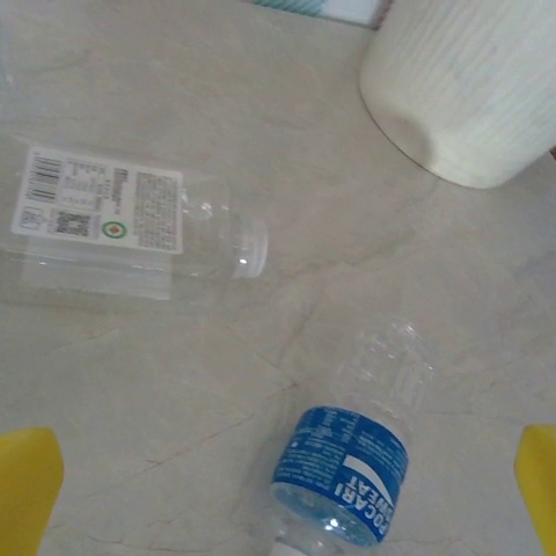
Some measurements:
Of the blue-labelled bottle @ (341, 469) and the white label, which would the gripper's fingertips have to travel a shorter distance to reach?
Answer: The blue-labelled bottle
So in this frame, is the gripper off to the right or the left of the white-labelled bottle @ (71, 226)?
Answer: Right
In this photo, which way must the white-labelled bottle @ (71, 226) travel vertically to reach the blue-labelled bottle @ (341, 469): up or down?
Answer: Down
